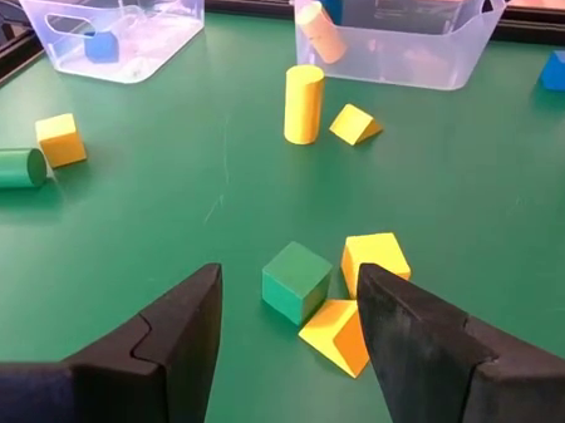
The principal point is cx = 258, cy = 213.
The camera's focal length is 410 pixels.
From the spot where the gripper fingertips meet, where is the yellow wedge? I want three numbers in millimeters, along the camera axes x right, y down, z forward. (32, 47, 105)
